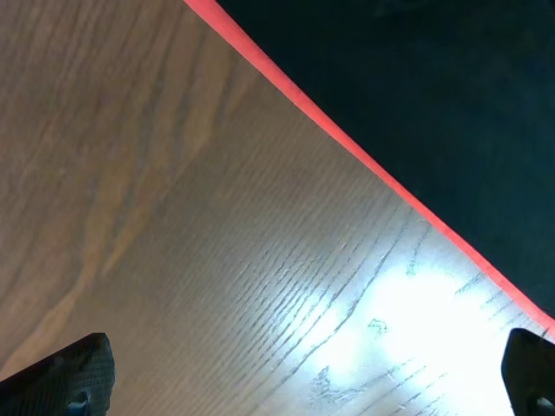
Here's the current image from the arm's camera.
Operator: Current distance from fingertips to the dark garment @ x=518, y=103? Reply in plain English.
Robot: The distance separating the dark garment from the fingertips is 24.6 cm.
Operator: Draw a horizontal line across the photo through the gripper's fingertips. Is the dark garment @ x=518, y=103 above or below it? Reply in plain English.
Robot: The dark garment @ x=518, y=103 appears above the gripper's fingertips in the photo.
